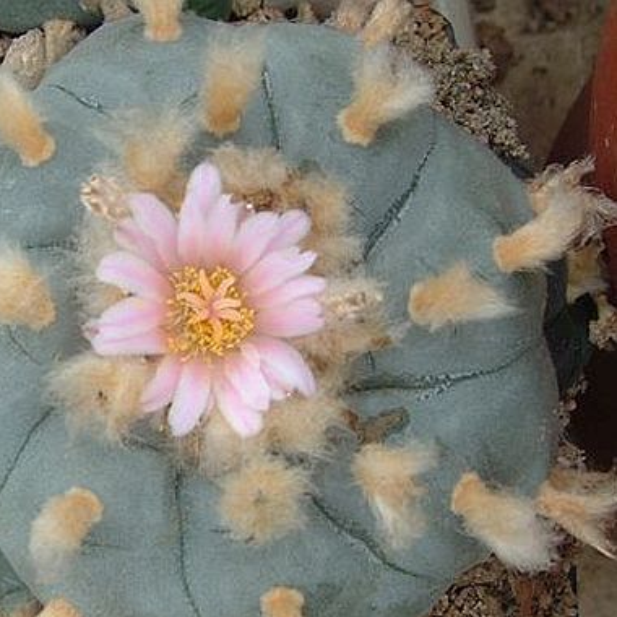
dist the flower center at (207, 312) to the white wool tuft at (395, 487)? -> 2.6 centimeters.
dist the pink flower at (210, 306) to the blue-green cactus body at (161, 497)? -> 2.3 centimeters.
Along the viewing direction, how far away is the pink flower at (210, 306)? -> 21.5 centimeters.
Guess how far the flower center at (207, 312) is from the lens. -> 21.5 centimeters.
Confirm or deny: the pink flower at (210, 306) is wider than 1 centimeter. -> Yes.
